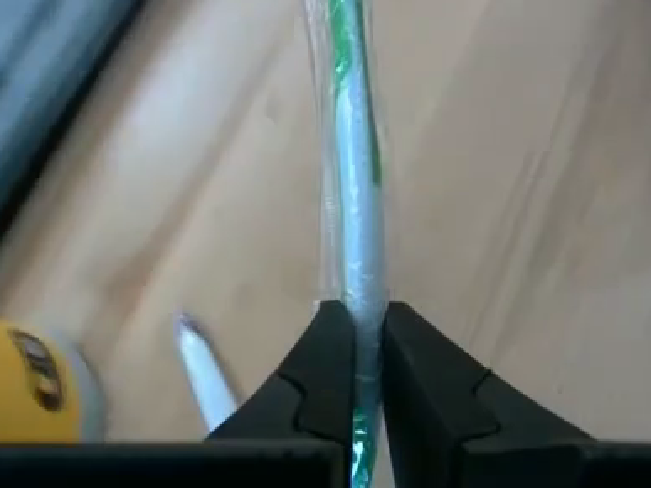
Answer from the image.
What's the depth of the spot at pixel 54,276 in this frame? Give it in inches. Approximately 11.1in.
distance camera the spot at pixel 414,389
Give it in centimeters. I'd say 7.2cm.
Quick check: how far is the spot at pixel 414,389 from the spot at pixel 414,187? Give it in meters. Straight line: 0.182m.
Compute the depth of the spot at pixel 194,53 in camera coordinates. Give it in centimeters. The camera is 30.6cm from the spot at pixel 194,53.
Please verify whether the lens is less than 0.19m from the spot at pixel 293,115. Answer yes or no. No.
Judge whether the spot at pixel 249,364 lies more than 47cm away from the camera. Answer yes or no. No.
